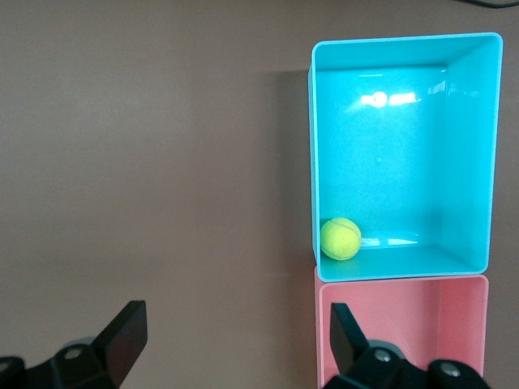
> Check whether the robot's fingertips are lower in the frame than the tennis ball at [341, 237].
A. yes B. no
A
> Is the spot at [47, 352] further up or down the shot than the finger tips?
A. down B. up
A
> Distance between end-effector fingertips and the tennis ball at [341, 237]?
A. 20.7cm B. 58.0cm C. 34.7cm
C
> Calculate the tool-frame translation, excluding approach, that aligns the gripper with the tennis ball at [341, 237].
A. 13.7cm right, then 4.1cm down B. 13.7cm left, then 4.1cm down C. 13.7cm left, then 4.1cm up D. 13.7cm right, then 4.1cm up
A
